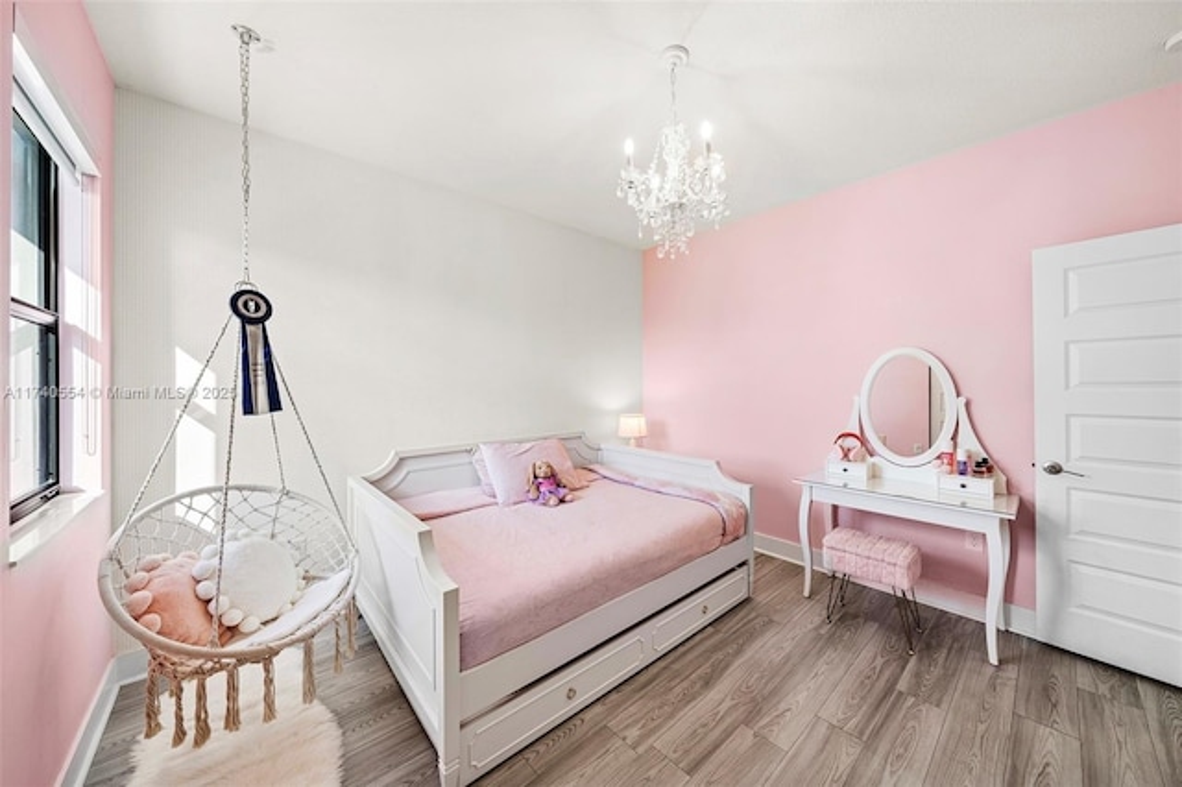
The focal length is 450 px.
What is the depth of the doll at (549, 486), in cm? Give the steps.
Edges: (546, 461), (547, 506)
Physical size ≈ 29.2 cm
Size in pixels = sqrt((547 - 546)^2 + (506 - 461)^2) = 45 px
Distance from the camera = focal length * physical size / size in pixels = 450 * 29.2 / 45 = 292.0 cm
